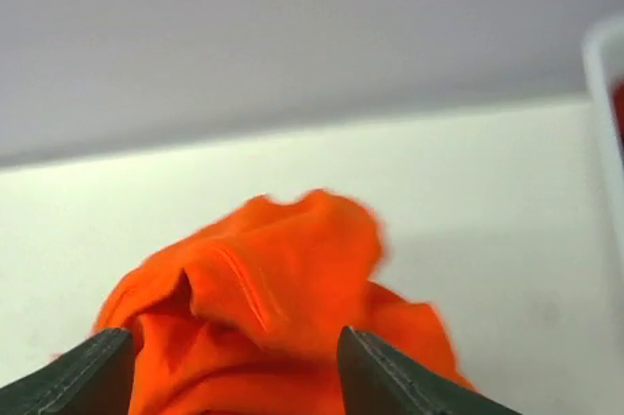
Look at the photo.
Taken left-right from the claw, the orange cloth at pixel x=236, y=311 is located 0.003 m right.
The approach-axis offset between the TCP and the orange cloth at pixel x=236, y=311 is 0.044 m.
